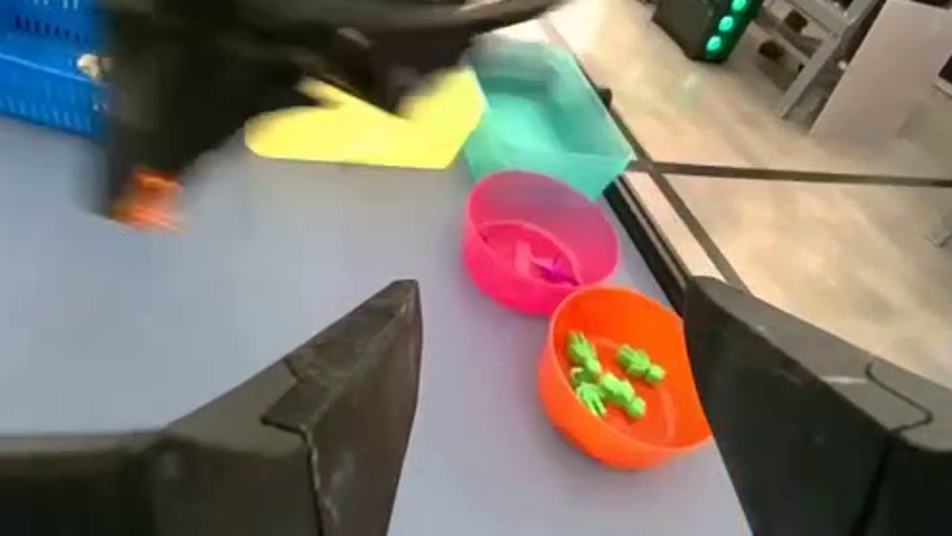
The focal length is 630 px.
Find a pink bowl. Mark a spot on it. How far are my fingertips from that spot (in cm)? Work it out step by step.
Where the fingertips would meet: at (549, 312), depth ~ 10.9 cm
Pink bowl: at (540, 243), depth ~ 50.2 cm
Forward = object depth - fingertip depth = 50.2 - 10.9 = 39.3 cm
Right of the fingertips ~ 3.1 cm
Down from the fingertips ~ 1.2 cm
Distance = sqrt(forward**2 + right**2 + down**2) = sqrt(39.3**2 + 3.1**2 + 1.2**2) = 39.4 cm
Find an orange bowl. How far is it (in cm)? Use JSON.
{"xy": [617, 317], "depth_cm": 43.6}
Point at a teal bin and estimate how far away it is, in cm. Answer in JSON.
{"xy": [550, 134], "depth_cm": 63.3}
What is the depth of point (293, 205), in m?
0.45
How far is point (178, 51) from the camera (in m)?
0.19
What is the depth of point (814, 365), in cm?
7.1
